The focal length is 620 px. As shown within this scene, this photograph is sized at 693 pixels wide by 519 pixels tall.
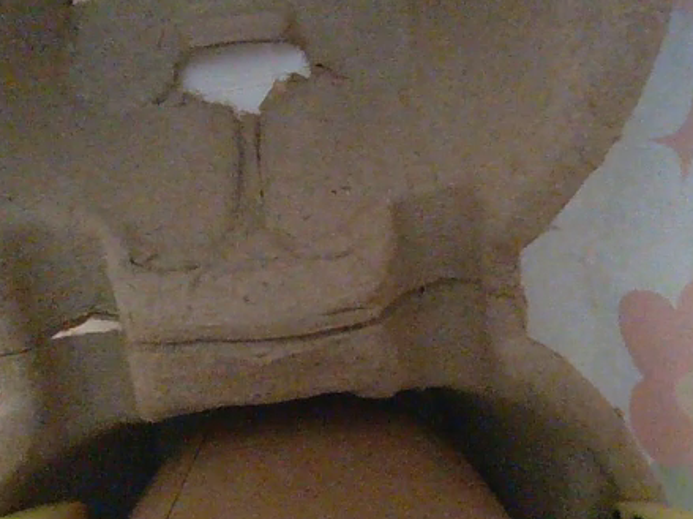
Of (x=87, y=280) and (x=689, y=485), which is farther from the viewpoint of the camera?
(x=689, y=485)

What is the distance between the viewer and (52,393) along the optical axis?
85 millimetres

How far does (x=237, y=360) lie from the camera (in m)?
0.081

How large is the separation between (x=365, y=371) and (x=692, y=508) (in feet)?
0.267

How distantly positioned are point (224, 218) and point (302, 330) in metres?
0.020

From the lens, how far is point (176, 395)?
81 millimetres

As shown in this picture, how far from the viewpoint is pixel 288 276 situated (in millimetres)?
82

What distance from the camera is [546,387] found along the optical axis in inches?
3.51

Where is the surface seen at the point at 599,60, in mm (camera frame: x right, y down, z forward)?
(31, -24, 77)

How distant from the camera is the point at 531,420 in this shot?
9.6cm

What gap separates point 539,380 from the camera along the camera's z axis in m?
0.089

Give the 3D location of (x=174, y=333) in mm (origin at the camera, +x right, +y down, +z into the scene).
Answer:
(-22, 10, 78)

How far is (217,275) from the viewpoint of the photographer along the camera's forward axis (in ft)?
0.267

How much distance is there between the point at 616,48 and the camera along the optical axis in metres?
0.076

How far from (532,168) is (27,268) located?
0.069 meters

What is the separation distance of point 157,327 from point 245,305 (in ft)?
0.038

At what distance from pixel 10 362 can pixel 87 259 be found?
0.017 metres

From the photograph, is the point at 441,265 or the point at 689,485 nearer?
the point at 441,265

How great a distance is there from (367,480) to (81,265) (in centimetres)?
4.8

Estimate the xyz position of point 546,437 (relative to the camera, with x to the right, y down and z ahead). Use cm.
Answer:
(3.1, 2.8, 9.5)
